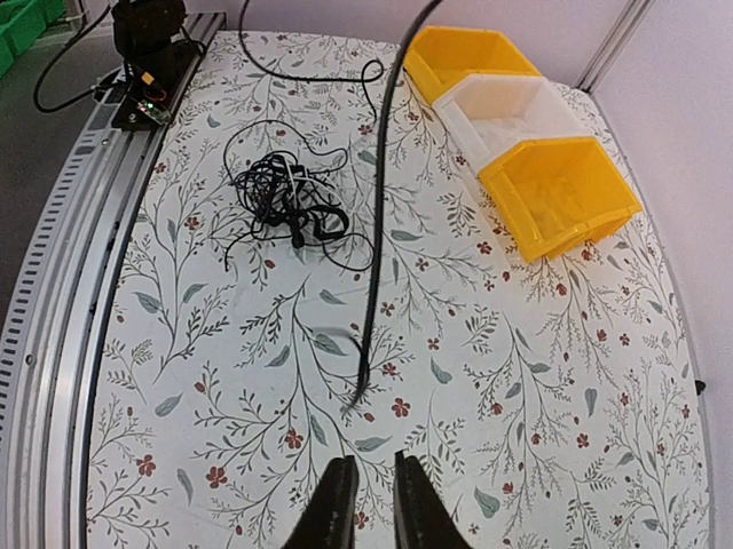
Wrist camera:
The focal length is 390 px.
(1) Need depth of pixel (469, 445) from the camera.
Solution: 12.6 in.
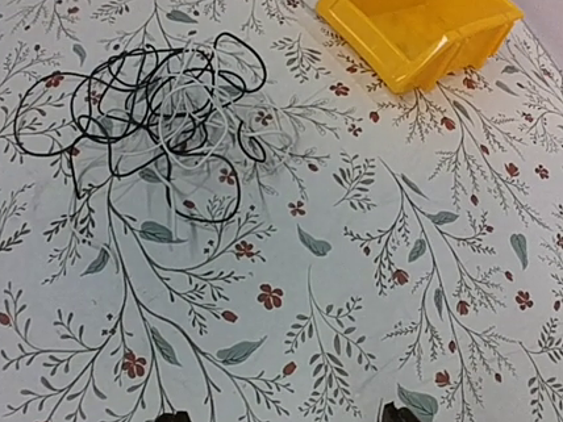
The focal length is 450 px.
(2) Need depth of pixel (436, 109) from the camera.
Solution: 15.4 in.
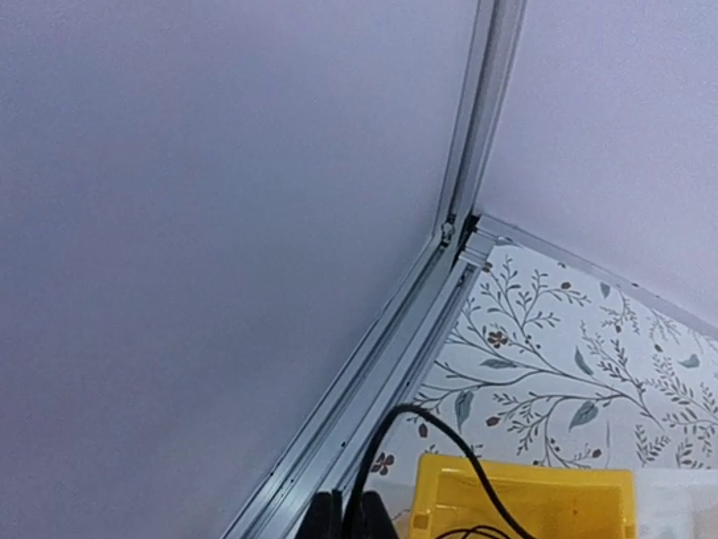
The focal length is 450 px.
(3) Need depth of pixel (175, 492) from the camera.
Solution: 7.6 in.
